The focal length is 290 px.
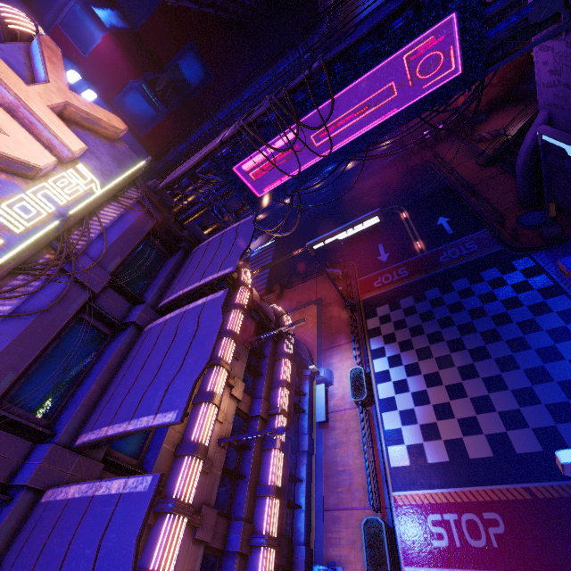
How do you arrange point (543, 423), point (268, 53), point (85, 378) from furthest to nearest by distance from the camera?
point (268, 53)
point (543, 423)
point (85, 378)

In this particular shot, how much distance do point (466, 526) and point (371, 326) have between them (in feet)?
39.0

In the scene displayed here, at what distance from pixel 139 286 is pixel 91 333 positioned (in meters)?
2.81

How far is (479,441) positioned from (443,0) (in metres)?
19.0

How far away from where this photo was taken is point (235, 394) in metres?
13.2

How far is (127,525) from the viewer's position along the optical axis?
461 cm

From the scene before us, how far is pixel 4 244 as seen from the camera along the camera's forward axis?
699 cm

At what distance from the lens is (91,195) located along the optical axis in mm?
9547

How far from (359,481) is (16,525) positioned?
1375 cm

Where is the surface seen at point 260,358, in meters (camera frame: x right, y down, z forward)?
(-1.46, 4.33, 16.98)

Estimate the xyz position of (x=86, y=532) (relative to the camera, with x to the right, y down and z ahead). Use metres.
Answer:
(-3.43, 4.26, 4.93)

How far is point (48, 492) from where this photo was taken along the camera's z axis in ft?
21.2

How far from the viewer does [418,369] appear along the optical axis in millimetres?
17156

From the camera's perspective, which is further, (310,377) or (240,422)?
(310,377)

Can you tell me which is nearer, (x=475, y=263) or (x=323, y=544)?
(x=323, y=544)

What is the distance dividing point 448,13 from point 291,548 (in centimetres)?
2447

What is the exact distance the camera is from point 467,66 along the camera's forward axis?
13438 mm

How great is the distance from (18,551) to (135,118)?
4902 cm

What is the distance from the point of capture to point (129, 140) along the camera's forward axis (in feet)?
137

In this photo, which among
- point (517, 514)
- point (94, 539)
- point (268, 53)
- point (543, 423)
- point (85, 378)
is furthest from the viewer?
point (268, 53)

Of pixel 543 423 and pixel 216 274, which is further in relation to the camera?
pixel 543 423

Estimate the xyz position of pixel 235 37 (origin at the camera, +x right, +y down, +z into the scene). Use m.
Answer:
(-7.70, -38.51, 44.41)

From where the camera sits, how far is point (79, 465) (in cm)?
741
